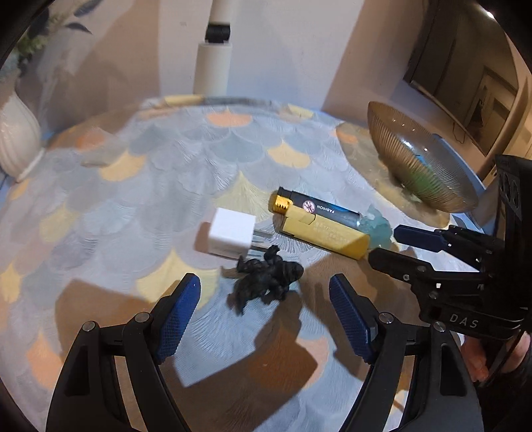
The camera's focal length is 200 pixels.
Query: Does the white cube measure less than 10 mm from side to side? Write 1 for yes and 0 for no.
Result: 0
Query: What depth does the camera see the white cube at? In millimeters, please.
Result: Estimated at 129 mm.
